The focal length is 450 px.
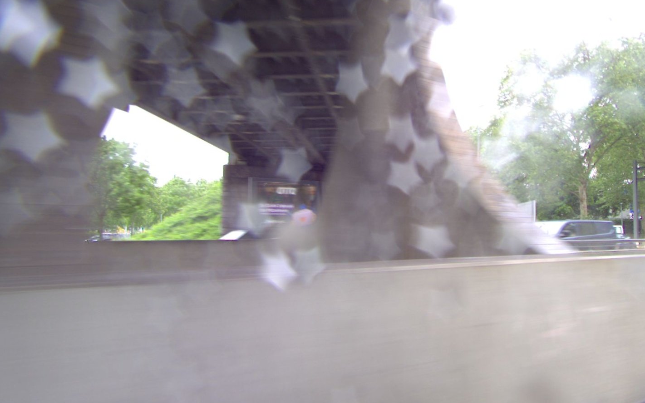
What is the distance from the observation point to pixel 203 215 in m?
28.9

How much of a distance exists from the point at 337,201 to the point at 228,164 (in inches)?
636

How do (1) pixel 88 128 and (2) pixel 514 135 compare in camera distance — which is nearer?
(1) pixel 88 128

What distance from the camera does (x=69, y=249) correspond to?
2.65m

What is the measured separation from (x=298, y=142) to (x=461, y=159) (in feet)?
50.2

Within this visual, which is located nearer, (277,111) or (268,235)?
(268,235)

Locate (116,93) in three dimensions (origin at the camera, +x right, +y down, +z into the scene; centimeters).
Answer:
(-228, -115, 517)

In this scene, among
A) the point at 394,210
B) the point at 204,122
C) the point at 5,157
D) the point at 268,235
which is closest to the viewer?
the point at 5,157

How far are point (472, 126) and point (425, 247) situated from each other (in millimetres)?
63876

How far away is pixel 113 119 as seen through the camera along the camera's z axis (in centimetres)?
535

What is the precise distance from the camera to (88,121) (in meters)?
3.65

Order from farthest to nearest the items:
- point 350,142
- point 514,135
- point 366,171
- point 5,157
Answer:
point 514,135
point 350,142
point 366,171
point 5,157

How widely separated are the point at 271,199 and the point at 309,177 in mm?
2683

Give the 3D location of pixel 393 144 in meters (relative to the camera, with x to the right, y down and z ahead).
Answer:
(1.03, -0.80, 6.46)

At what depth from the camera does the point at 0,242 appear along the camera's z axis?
2.57 metres

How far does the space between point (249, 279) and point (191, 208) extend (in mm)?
20213

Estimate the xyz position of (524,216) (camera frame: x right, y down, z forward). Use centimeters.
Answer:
(1672, 121, 3584)

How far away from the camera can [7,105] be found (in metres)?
3.44

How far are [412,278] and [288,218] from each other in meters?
18.4

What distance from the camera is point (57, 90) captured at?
3672 millimetres

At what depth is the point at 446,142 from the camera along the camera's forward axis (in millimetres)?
5640

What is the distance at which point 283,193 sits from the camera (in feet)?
79.0
